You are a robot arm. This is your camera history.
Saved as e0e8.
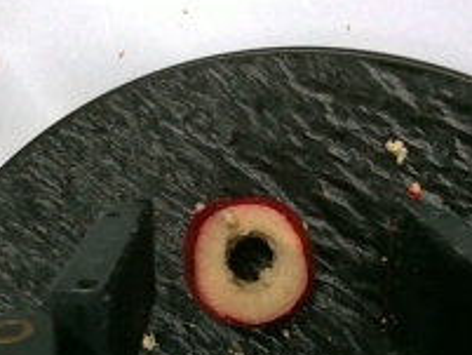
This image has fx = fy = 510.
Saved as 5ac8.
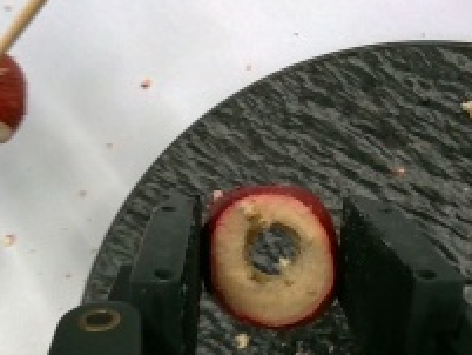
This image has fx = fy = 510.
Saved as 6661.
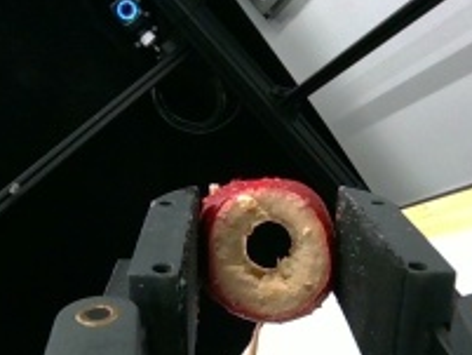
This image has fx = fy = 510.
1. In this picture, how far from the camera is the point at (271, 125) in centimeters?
Somewhere near 160.7 centimeters.
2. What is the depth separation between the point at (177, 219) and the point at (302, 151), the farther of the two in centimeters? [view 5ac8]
The point at (302, 151) is 9.0 centimeters farther back.
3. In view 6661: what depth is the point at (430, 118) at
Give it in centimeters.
166.3 centimeters or so.
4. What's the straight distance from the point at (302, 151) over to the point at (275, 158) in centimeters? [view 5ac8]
~0.9 centimeters
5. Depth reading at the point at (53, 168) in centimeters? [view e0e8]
Estimated at 13.3 centimeters.
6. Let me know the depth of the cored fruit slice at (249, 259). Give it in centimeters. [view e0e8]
Somewhere near 11.4 centimeters.
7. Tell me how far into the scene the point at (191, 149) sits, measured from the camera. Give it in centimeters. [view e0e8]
Maybe 13.1 centimeters.
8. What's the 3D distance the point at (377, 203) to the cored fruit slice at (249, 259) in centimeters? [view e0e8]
approx 3.3 centimeters
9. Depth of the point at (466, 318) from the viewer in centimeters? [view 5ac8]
Looks like 6.6 centimeters.
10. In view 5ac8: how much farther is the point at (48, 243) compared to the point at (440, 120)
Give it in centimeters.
Looks like 5.1 centimeters.
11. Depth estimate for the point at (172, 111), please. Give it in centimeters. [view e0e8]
That's 13.1 centimeters.
